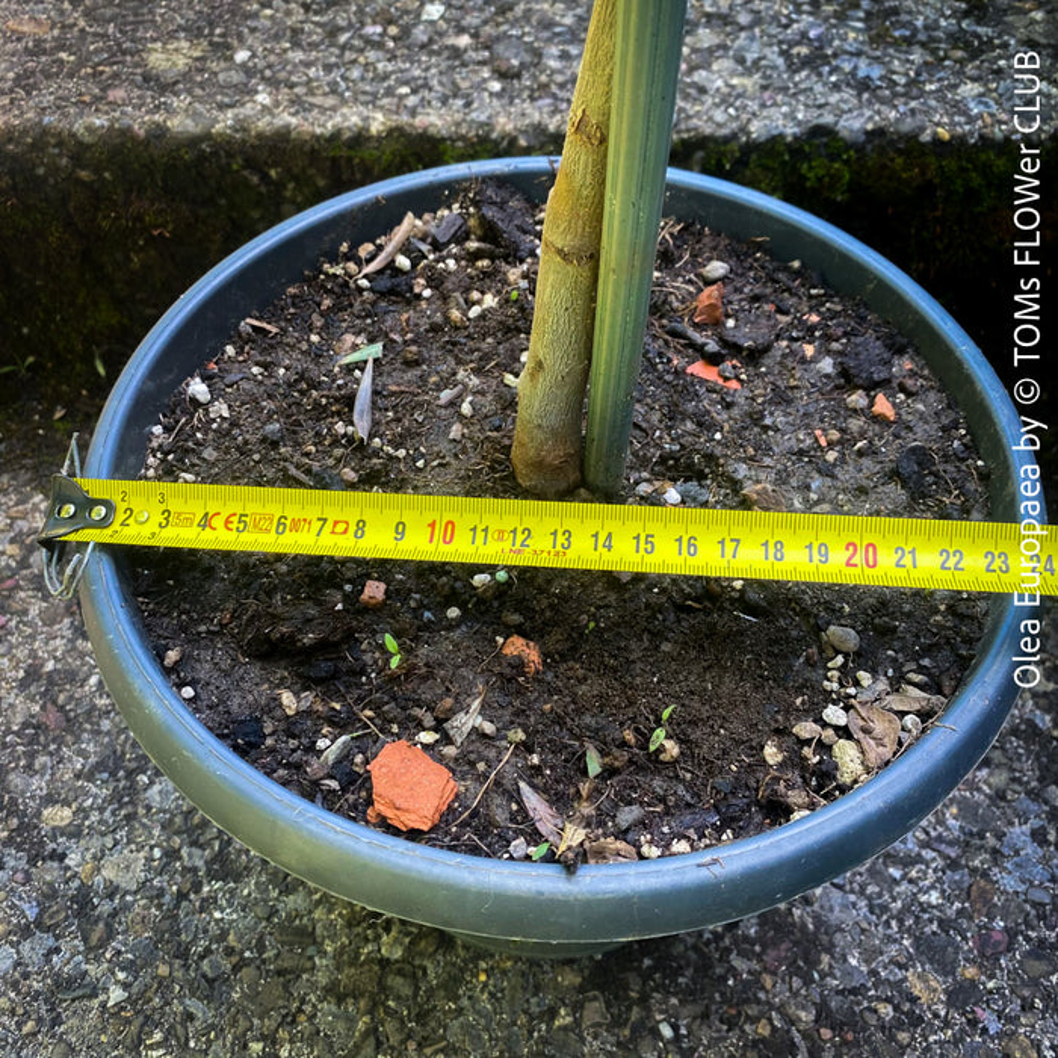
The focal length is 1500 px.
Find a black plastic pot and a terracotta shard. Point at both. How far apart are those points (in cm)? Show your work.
Black plastic pot: pixel (526, 884), depth ≈ 31.7 cm
Terracotta shard: pixel (408, 788), depth ≈ 34.5 cm
Offset across the image ≈ 3.1 cm
Depth offset = 34.5 - 31.7 = 2.8 cm
Distance = √(offset across the image² + depth offset²) = √(3.1² + 2.8²) = 4.2 cm
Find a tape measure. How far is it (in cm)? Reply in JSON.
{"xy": [555, 535], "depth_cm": 36.6}
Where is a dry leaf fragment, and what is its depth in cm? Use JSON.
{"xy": [390, 245], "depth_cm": 42.9}
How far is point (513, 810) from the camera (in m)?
0.35
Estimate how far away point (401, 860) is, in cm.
31.9
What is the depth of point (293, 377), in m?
0.41
